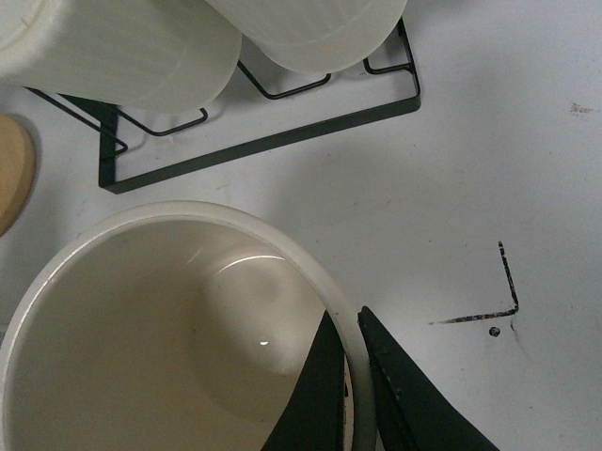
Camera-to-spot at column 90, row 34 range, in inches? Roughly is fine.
4 inches.
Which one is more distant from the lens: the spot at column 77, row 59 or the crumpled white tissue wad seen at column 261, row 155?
Crumpled white tissue wad not visible.
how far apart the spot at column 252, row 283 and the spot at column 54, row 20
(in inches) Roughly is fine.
4 inches.
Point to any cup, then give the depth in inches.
column 170, row 329, 6 inches
